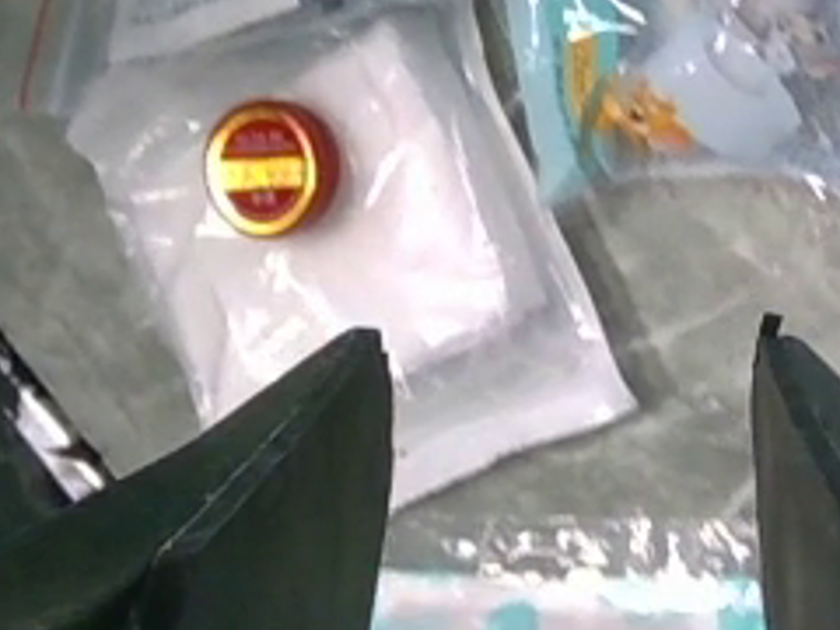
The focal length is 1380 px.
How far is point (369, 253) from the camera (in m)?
0.251
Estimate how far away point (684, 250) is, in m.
0.245
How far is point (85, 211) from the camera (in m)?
0.305
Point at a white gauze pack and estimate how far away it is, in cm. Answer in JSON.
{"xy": [439, 250], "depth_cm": 24.5}
